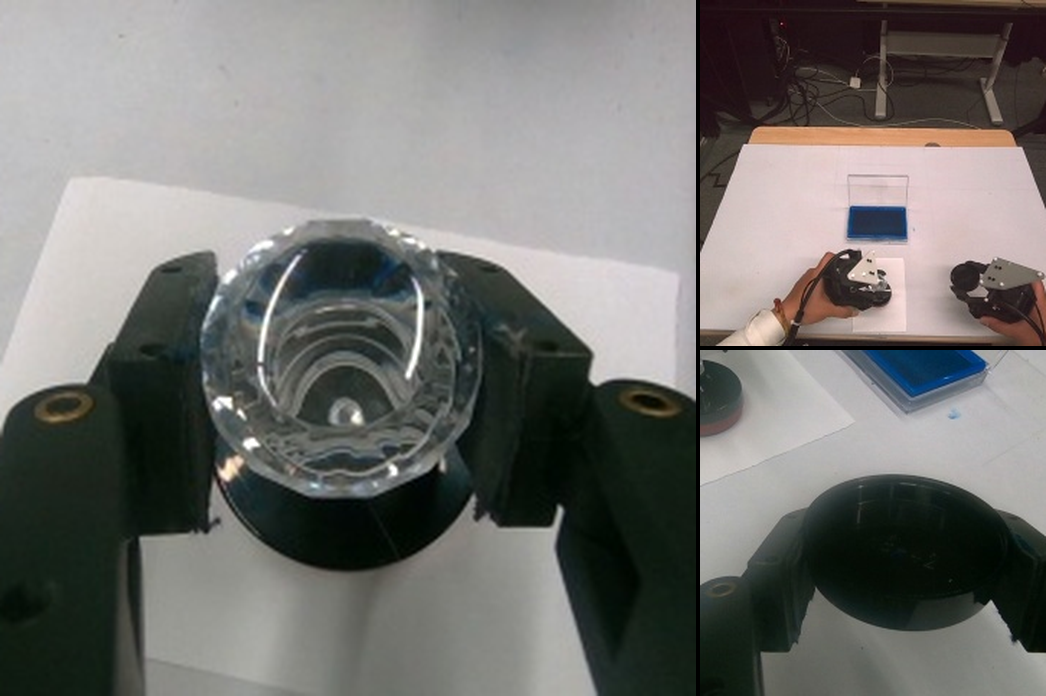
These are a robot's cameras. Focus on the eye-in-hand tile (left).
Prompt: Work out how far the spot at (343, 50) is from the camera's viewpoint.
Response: around 17.3 cm

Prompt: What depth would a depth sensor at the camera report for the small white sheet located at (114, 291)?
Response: around 14.6 cm

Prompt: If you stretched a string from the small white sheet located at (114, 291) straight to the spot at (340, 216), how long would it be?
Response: around 5.8 cm

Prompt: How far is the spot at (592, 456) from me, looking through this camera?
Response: around 7.6 cm

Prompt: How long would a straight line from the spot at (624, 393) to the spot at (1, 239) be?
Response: around 14.3 cm

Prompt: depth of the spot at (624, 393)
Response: around 8.1 cm

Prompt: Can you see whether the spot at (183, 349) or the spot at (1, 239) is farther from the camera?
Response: the spot at (1, 239)

